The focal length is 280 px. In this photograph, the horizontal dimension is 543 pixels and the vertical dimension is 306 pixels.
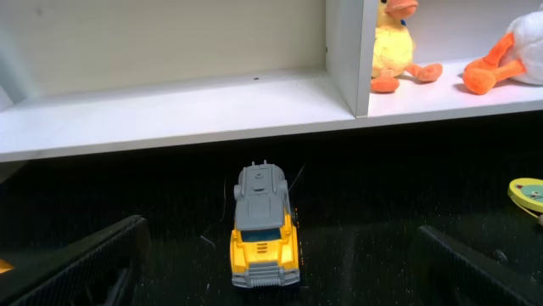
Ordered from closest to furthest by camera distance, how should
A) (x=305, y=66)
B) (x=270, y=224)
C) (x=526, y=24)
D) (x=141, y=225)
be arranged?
(x=141, y=225) < (x=270, y=224) < (x=526, y=24) < (x=305, y=66)

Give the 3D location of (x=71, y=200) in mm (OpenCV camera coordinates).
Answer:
(-271, 65, 382)

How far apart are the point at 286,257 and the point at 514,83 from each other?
1.053ft

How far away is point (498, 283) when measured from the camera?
5.9 cm

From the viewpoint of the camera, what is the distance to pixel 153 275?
26.5 cm

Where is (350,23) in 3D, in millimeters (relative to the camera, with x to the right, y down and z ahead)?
(88, -134, 282)

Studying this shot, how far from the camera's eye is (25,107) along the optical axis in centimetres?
43.6

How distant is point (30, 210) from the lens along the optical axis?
0.372 metres

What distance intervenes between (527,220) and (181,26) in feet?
1.593

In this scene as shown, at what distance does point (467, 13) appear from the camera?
14.61 inches

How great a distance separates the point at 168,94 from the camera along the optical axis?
41.1 cm

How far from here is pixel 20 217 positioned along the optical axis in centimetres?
36.2

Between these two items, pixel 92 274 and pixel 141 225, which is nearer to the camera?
pixel 92 274

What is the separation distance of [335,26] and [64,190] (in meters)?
0.444

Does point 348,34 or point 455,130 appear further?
point 455,130

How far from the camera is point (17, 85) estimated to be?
0.463 m

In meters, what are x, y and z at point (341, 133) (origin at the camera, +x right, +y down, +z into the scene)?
(0.124, -0.034, 0.450)

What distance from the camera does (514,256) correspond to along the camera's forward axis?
0.240 metres

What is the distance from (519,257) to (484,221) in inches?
1.68

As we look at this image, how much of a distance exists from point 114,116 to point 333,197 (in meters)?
0.302

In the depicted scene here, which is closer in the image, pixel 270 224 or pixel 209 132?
pixel 270 224

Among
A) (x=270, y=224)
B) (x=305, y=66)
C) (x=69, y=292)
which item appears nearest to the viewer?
(x=69, y=292)

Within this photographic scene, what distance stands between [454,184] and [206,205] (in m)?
0.298
